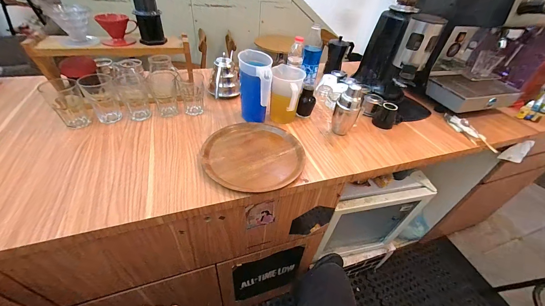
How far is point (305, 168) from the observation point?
25.59 inches

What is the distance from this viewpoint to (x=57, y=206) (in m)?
0.507

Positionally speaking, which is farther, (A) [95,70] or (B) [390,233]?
(B) [390,233]

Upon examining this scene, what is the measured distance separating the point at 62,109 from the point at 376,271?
1.656 metres

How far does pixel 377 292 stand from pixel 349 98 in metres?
1.197

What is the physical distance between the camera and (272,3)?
235.0 cm

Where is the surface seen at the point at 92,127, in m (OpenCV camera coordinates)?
(-0.554, -0.078, 0.710)

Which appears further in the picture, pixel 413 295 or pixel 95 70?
pixel 413 295

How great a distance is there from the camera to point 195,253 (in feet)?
2.208

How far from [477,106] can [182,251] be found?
120.4 centimetres

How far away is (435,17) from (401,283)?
137.4 cm

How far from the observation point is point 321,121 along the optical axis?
85.9 centimetres

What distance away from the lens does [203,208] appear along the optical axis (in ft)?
1.801

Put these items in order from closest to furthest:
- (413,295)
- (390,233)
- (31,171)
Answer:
(31,171)
(390,233)
(413,295)

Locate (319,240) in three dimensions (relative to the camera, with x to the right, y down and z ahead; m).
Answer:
(0.189, 0.354, 0.935)

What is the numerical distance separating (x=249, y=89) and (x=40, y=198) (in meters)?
0.584

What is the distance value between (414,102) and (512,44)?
16.72 inches

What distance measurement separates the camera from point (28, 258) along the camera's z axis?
46.3 cm

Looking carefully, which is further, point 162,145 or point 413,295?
point 413,295

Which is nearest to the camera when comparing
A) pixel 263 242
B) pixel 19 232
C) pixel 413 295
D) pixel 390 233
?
pixel 19 232

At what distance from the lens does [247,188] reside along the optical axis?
1.892 ft

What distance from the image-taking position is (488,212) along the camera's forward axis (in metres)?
1.626

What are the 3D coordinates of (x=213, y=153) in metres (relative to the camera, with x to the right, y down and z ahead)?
(-0.170, 0.002, 0.660)
